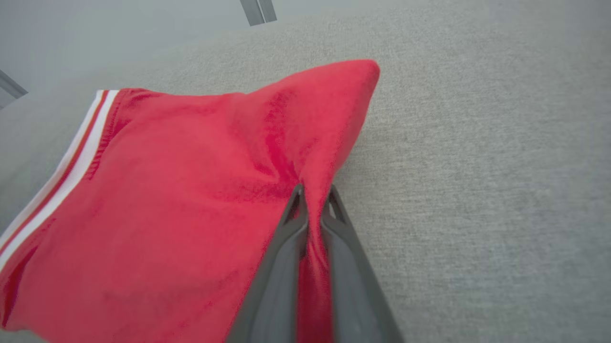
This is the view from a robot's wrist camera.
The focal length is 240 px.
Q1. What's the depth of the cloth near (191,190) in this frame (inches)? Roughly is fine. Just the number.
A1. 5

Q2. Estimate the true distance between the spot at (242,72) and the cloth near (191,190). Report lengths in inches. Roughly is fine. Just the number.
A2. 6

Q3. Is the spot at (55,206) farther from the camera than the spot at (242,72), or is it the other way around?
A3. spot at (242,72)

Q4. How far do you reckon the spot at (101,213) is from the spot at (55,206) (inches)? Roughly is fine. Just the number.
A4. 2

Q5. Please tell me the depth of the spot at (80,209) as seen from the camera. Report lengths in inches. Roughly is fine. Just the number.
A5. 6

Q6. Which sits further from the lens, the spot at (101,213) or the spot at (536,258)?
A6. spot at (101,213)

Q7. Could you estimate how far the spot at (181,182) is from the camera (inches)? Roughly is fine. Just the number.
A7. 5

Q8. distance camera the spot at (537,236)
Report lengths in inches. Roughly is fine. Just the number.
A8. 4

